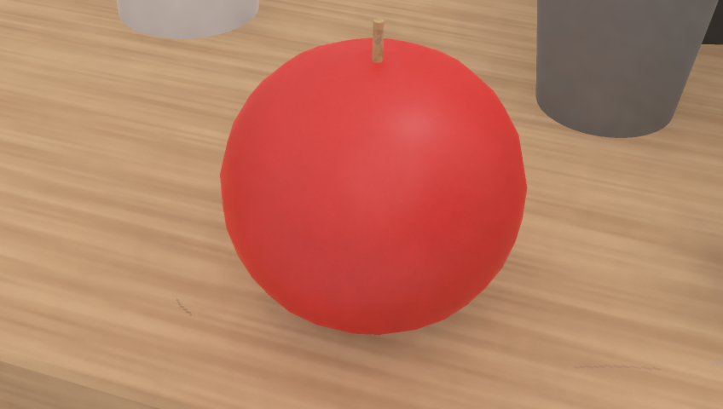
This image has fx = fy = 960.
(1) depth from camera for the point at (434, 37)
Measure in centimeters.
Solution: Around 39.5 centimetres.
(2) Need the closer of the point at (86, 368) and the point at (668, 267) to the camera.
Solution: The point at (86, 368).
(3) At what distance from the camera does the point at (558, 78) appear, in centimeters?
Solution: Around 33.2 centimetres.
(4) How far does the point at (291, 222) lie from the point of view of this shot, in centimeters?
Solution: Around 21.4 centimetres.
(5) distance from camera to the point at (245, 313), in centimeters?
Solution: Around 25.8 centimetres.
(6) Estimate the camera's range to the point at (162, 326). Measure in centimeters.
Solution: Around 25.4 centimetres.
